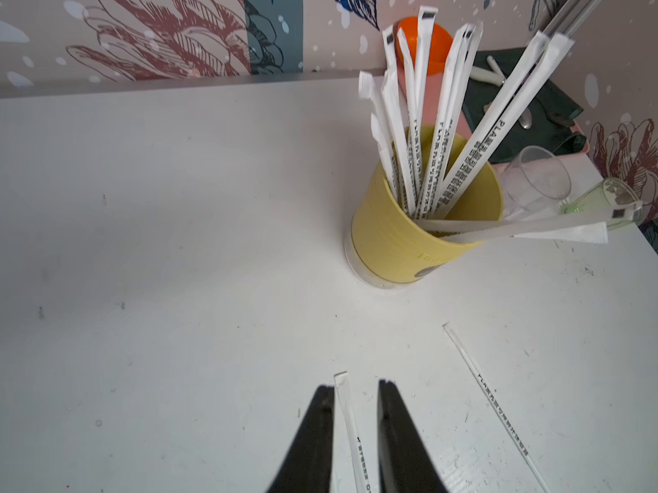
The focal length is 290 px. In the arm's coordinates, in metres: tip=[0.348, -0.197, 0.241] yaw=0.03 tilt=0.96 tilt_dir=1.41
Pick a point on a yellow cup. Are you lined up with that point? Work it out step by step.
Yellow cup: pixel (392, 251)
Spot straight below the gripper: (297, 389)
Gap right in the image ~ 0.067 m
Gap up in the image ~ 0.106 m
Image right, in the arm's axes = (cos(yaw), sin(yaw)) = (cos(0.03), sin(0.03)) = (1.000, 0.030)
Image up, in the arm's axes = (-sin(yaw), cos(yaw)) = (-0.030, 1.000)
Move = gap right * image right + gap up * image up = 0.067 * (1.000, 0.030) + 0.106 * (-0.030, 1.000) = (0.064, 0.108) m
Target = tip + move = (0.348, -0.197) + (0.064, 0.108) = (0.412, -0.089) m
Length of the move = sqrt(0.064**2 + 0.108**2) = 0.126 m
Lined up (within 0.02 m)? 0.126 >= 0.02, so no
